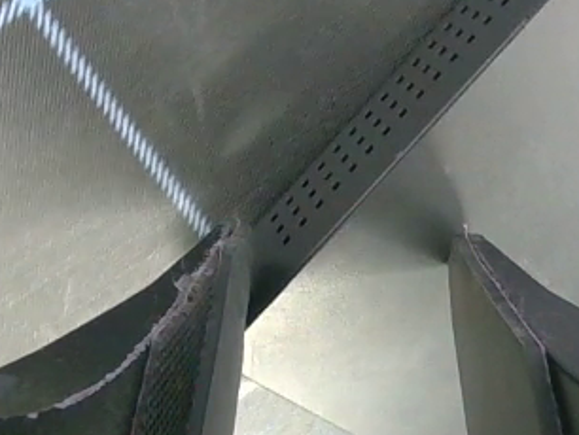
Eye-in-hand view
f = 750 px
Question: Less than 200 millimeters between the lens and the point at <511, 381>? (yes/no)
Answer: yes

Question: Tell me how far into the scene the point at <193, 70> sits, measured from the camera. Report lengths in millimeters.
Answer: around 150 millimeters

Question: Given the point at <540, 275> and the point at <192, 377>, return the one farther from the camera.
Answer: the point at <540, 275>

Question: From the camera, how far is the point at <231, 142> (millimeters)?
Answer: around 159 millimeters

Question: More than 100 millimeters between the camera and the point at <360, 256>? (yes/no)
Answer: yes

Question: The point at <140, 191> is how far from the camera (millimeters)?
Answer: around 160 millimeters

